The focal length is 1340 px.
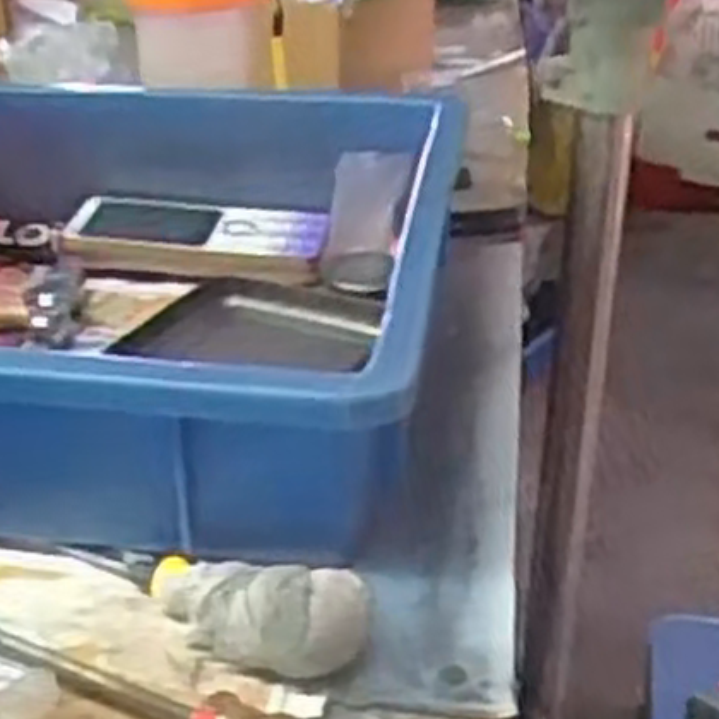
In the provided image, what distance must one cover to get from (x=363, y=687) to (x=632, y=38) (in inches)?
20.54

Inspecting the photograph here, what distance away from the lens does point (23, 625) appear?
40.7cm

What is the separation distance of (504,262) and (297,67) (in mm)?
264

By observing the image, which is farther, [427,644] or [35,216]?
[35,216]

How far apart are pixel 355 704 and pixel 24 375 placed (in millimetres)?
136

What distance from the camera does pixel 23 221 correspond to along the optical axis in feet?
2.158

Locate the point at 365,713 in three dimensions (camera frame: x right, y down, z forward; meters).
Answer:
(0.002, 0.100, 0.380)

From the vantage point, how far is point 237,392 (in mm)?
385

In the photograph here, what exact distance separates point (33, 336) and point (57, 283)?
0.104ft

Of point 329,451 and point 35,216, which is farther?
point 35,216

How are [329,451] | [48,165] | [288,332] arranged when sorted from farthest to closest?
[48,165]
[288,332]
[329,451]

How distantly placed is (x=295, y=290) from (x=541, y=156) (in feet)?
1.069

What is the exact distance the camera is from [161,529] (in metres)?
0.429

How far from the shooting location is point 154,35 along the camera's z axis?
72.0 cm

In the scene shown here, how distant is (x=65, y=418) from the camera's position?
39.9 cm

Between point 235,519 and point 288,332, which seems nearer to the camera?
point 235,519

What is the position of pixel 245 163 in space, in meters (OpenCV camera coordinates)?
(-0.055, -0.094, 0.645)

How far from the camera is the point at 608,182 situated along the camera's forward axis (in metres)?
0.850

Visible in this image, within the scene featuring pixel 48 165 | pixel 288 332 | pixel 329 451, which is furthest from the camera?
pixel 48 165

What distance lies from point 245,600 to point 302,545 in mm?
48

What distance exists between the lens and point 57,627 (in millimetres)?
413

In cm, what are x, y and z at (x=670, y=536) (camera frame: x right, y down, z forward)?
(35.5, 20.3, 155.6)

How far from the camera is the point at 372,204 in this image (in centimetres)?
59.0
